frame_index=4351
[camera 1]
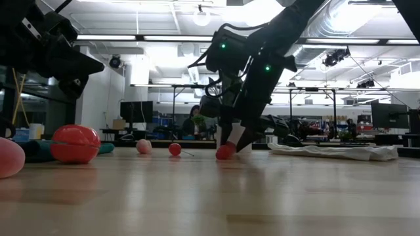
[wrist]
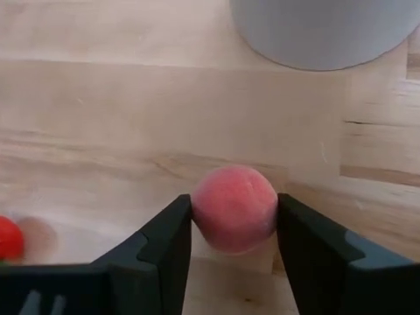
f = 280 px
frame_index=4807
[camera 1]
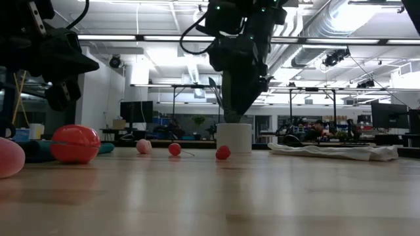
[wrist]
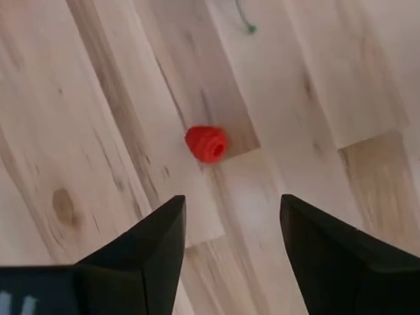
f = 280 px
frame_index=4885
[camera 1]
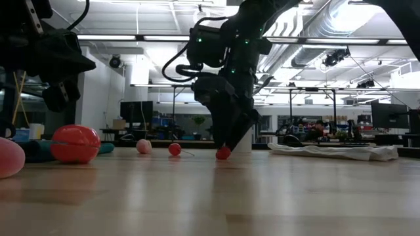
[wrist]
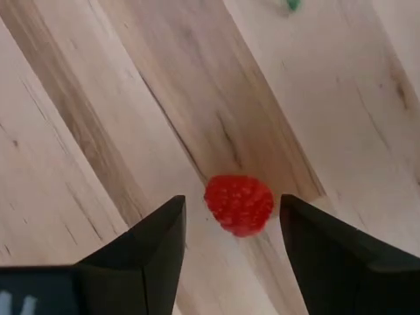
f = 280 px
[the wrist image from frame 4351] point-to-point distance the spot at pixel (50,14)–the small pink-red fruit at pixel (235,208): 7.3 inches
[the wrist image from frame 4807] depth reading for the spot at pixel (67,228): 8.5 inches
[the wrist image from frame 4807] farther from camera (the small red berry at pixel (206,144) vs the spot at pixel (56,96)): the spot at pixel (56,96)
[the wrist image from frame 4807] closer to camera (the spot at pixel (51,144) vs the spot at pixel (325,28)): the spot at pixel (325,28)
